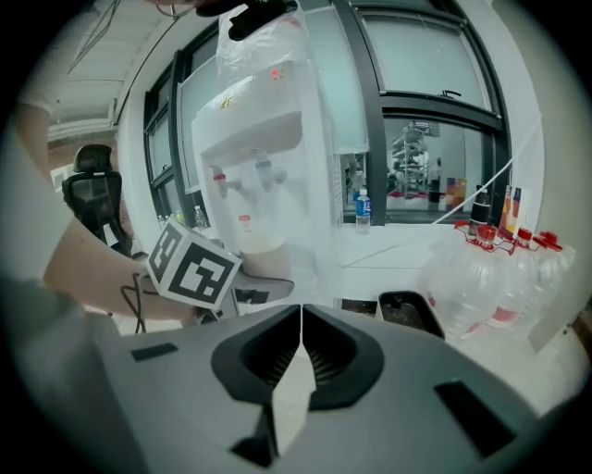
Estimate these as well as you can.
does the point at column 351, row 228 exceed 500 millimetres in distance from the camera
Yes.
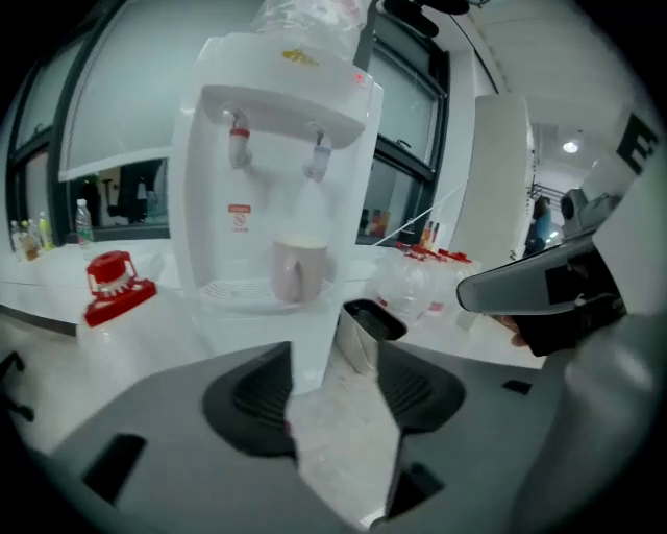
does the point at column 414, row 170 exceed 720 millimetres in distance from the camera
Yes.
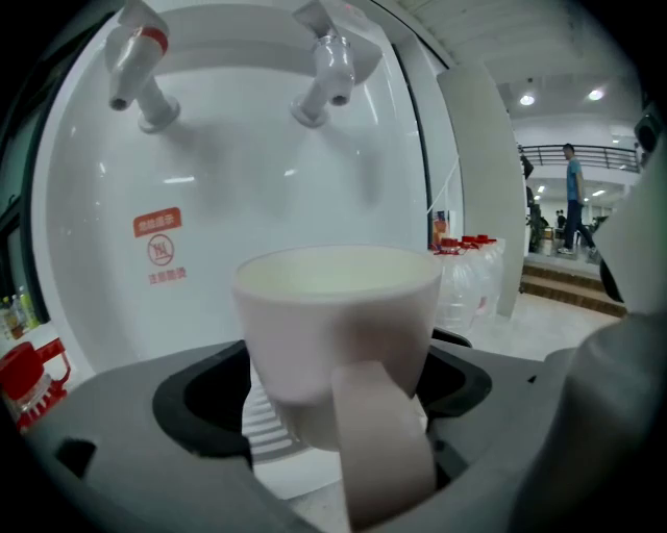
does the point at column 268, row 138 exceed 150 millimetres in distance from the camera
No.
